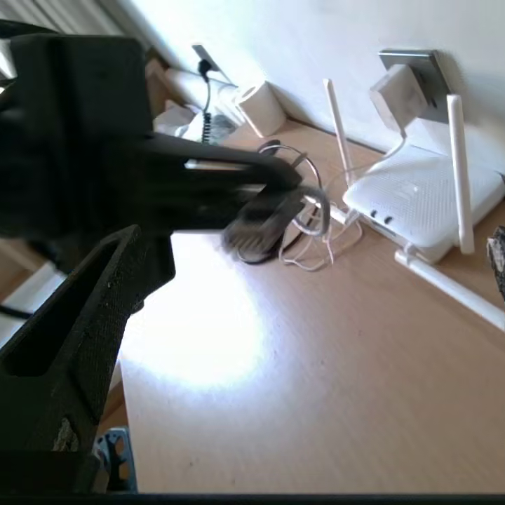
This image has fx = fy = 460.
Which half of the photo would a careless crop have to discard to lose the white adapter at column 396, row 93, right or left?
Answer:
Right
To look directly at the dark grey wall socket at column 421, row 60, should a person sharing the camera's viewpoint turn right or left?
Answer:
Right
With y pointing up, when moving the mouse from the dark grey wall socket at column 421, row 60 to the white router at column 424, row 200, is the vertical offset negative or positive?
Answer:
Negative
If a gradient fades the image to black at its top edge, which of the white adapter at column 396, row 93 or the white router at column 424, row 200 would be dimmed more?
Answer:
The white adapter
